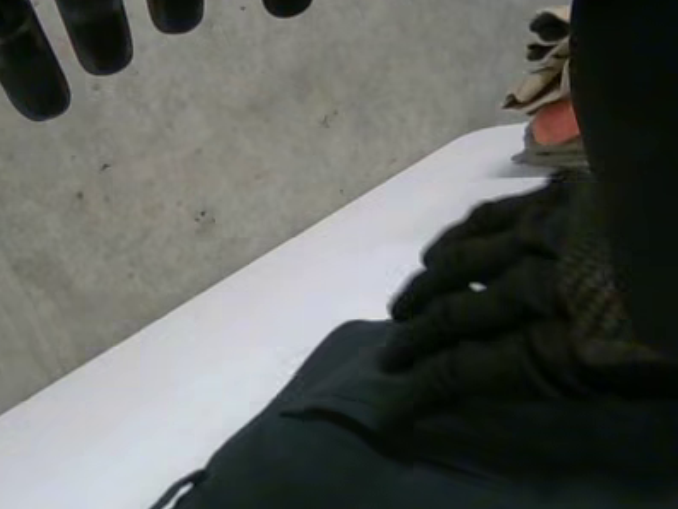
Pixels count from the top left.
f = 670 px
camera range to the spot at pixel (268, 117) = 782 mm
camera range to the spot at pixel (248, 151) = 768 mm
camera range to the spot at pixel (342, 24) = 838 mm
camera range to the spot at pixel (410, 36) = 909 mm
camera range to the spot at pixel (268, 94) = 780 mm
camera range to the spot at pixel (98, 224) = 667 mm
